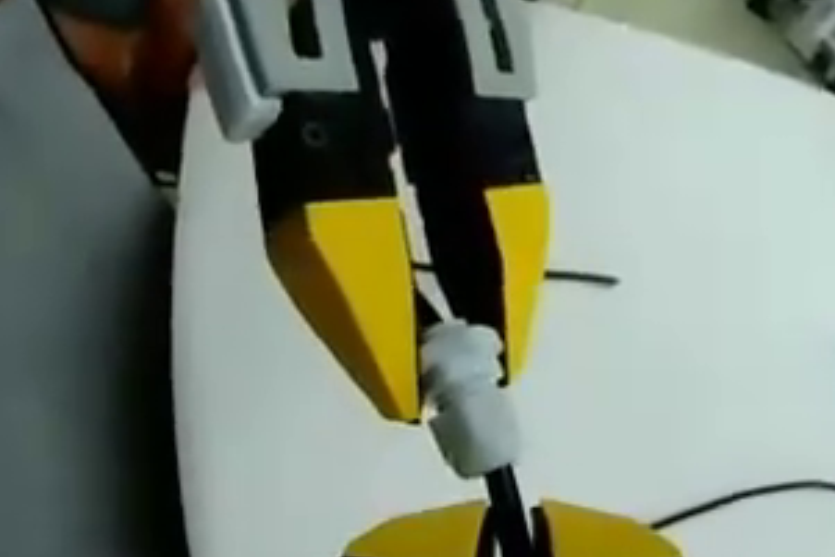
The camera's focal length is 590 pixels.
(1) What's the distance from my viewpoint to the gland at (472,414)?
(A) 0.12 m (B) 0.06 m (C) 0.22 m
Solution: A
